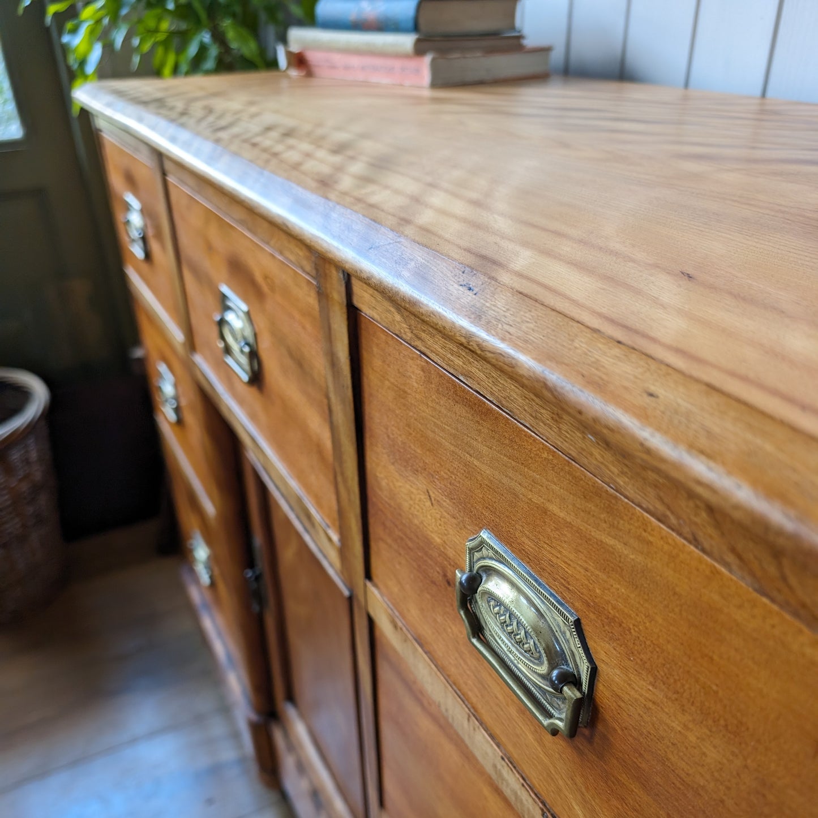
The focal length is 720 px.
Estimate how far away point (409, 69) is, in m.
0.779
